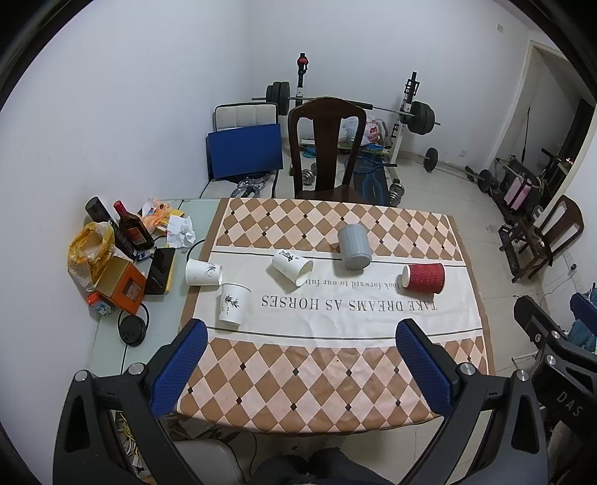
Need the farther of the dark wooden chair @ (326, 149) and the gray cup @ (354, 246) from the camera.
The dark wooden chair.

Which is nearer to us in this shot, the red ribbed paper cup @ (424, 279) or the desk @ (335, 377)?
The desk.

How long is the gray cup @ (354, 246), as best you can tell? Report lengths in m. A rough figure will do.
0.13 meters.

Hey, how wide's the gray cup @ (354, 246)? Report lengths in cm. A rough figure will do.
8 centimeters.

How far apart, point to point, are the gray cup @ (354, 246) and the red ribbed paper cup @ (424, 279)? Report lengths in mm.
211 millimeters.

